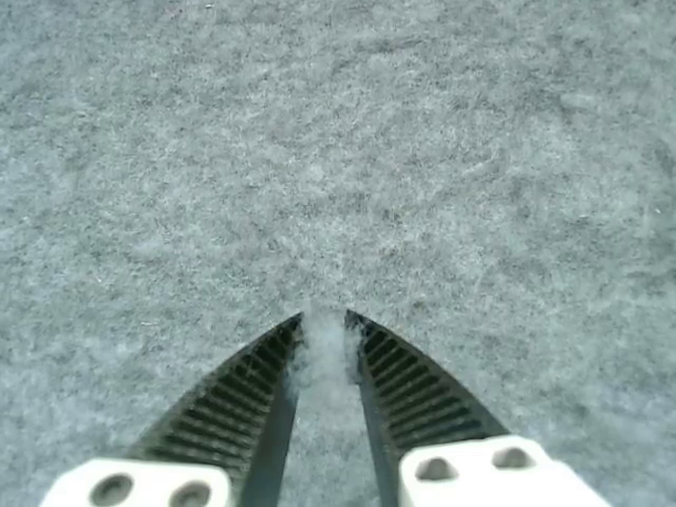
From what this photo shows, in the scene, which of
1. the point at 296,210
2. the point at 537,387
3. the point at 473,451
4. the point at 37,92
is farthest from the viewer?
the point at 37,92

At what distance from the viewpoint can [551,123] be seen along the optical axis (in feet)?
0.569

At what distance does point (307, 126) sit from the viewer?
0.180 meters

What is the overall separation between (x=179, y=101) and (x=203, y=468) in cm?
15.0

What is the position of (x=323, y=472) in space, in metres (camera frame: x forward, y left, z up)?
(0.147, 0.004, -0.068)

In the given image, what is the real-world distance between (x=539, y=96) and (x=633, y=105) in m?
0.033

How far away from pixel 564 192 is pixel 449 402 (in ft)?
0.339

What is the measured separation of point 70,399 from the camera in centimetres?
16.0

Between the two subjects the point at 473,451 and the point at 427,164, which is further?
the point at 427,164

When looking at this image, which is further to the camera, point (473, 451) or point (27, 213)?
point (27, 213)

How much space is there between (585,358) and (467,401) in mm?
76

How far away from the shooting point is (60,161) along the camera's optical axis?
0.603ft

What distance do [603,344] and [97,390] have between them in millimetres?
166

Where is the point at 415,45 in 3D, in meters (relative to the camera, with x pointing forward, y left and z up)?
(0.186, -0.030, 0.081)

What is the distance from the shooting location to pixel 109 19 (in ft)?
0.656

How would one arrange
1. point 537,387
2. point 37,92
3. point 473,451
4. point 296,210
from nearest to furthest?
1. point 473,451
2. point 537,387
3. point 296,210
4. point 37,92

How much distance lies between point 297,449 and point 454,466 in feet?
0.282

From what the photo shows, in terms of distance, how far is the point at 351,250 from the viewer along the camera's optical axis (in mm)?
166

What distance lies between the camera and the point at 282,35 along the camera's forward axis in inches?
7.55

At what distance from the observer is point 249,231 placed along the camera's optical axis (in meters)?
0.171

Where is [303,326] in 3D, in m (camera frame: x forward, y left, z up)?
(0.129, 0.009, -0.020)

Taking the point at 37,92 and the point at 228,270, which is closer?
the point at 228,270

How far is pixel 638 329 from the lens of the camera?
15.3 centimetres
